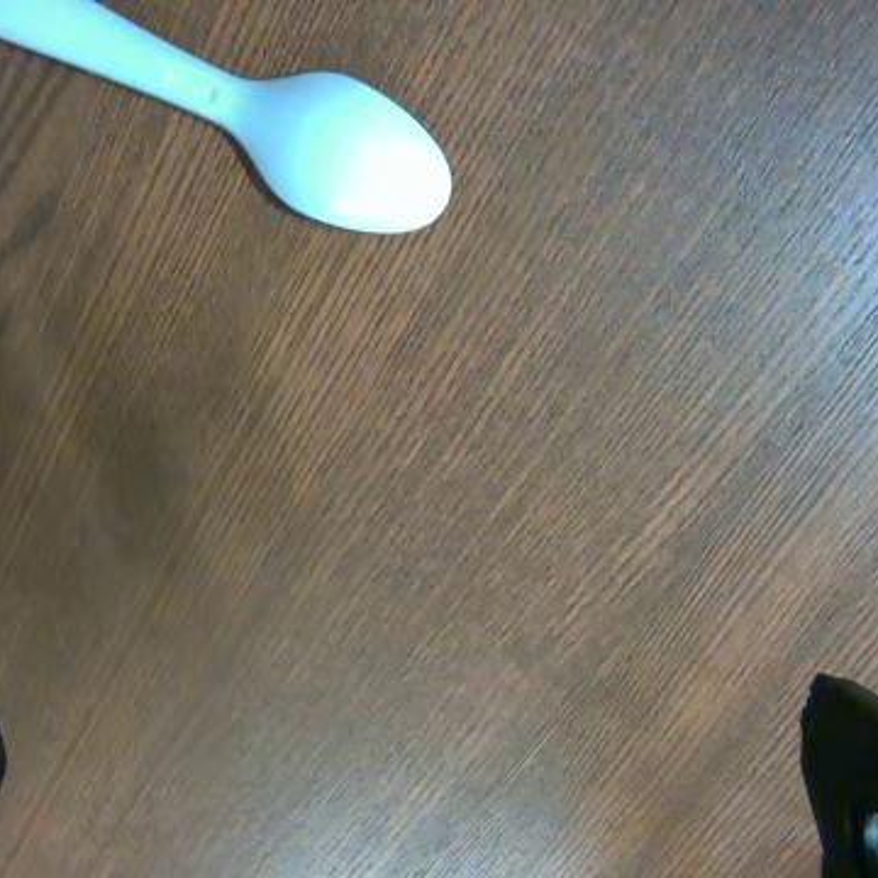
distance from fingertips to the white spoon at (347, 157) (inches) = 6
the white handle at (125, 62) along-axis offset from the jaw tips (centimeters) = 14
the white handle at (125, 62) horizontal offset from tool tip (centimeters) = left by 6
